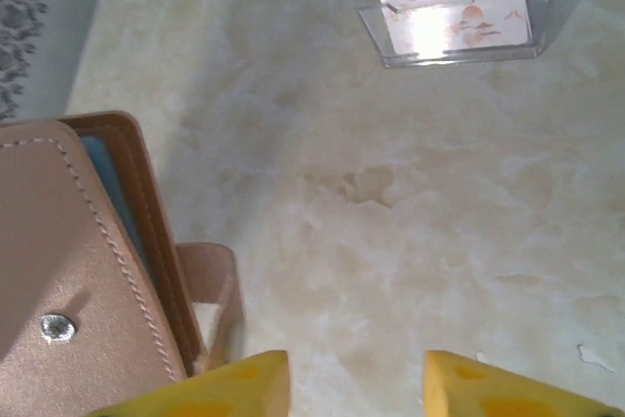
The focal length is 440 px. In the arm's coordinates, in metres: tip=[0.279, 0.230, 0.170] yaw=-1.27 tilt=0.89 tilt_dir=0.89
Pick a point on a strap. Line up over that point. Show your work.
Strap: at (207, 263)
Where the gripper would land: (531, 340)
Error right in the picture ≈ -0.073 m
Error up in the picture ≈ 0.031 m
Picture right, in the arm's axes = (cos(yaw), sin(yaw)) = (cos(-1.27), sin(-1.27)) = (0.296, -0.955)
Picture up, in the arm's axes = (-sin(yaw), cos(yaw)) = (0.955, 0.296)
Move = error right × picture right + error up × picture up = -0.073 × (0.296, -0.955) + 0.031 × (0.955, 0.296) = (0.008, 0.079) m
Goal = tip + move = (0.279, 0.230) + (0.008, 0.079) = (0.287, 0.309) m
Length of the move = √(0.008² + 0.079²) = 0.079 m
Lined up before moving (within 0.02 m)? 0.079 ≥ 0.02, so no
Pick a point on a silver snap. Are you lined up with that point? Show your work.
Silver snap: at (58, 327)
Where the gripper would land: (531, 340)
Error right in the picture ≈ -0.070 m
Error up in the picture ≈ 0.009 m
Picture right, in the arm's axes = (cos(yaw), sin(yaw)) = (cos(-1.27), sin(-1.27)) = (0.296, -0.955)
Picture up, in the arm's axes = (-sin(yaw), cos(yaw)) = (0.955, 0.296)
Move = error right × picture right + error up × picture up = -0.070 × (0.296, -0.955) + 0.009 × (0.955, 0.296) = (-0.012, 0.070) m
Goal = tip + move = (0.279, 0.230) + (-0.012, 0.070) = (0.267, 0.300) m
Length of the move = √((-0.012)² + 0.070²) = 0.071 m
Lined up (within 0.02 m)? 0.071 ≥ 0.02, so no
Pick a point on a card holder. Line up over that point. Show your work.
Card holder: at (100, 329)
Where the gripper would land: (531, 340)
Error right in the picture ≈ -0.063 m
Error up in the picture ≈ 0.009 m
Picture right, in the arm's axes = (cos(yaw), sin(yaw)) = (cos(-1.27), sin(-1.27)) = (0.296, -0.955)
Picture up, in the arm's axes = (-sin(yaw), cos(yaw)) = (0.955, 0.296)
Move = error right × picture right + error up × picture up = -0.063 × (0.296, -0.955) + 0.009 × (0.955, 0.296) = (-0.010, 0.063) m
Goal = tip + move = (0.279, 0.230) + (-0.010, 0.063) = (0.269, 0.293) m
Length of the move = √((-0.010)² + 0.063²) = 0.064 m
Lined up before moving (within 0.02 m)? 0.064 ≥ 0.02, so no
